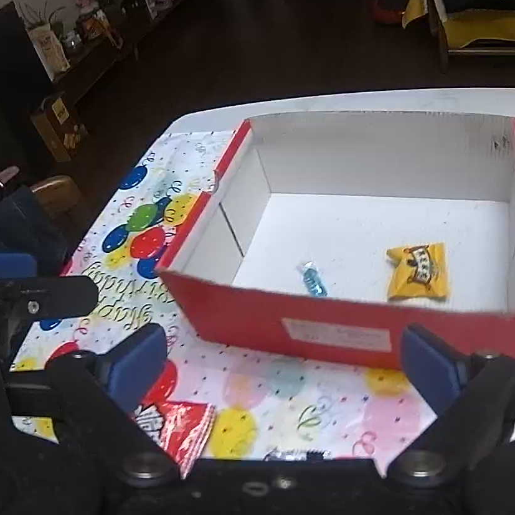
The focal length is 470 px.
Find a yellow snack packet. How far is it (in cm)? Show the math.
Location: (418, 275)
Opposite edges: (393, 271), (446, 270)
Size in pixels = sqrt((446 - 393)^2 + (271 - 270)^2) = 53 px
Actual size: about 4.8 cm
Distance from the camera = focal length * actual size / size in pixels = 470 * 4.8 / 53 = 42.6 cm
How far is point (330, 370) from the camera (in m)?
0.375
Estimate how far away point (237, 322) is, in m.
0.370
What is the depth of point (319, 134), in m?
0.474
